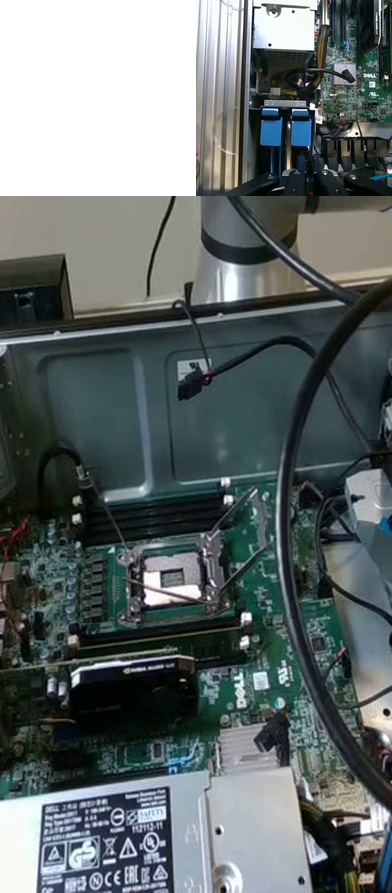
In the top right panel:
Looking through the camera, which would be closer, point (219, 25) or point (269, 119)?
point (269, 119)

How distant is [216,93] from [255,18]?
0.21 metres

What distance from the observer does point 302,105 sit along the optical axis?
16.9 cm

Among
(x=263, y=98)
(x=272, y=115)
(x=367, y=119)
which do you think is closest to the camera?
(x=272, y=115)

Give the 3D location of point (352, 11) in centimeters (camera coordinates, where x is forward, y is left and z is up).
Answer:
(32.3, -11.9, 17.6)

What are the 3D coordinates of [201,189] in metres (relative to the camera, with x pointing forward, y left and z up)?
(0.308, 0.180, -0.178)

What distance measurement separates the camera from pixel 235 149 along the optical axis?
0.32 meters

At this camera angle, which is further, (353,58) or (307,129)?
(353,58)

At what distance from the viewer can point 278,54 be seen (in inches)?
6.84

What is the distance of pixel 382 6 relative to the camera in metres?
0.26

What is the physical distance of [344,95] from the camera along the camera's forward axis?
31.4 centimetres

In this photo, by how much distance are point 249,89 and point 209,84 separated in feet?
0.69

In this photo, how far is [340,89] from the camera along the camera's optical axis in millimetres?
314

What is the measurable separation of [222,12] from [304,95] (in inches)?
10.06

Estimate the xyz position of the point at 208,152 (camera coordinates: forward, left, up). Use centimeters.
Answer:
(31.4, 16.9, -10.8)

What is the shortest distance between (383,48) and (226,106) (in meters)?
0.33

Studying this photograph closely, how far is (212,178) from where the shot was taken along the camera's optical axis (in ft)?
1.02

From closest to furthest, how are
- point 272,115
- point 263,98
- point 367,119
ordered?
point 272,115 < point 263,98 < point 367,119

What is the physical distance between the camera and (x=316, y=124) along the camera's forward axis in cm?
30.9

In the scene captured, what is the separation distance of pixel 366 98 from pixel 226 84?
28.1cm

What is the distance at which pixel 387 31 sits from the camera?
308 mm

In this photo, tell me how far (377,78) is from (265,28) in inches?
10.01
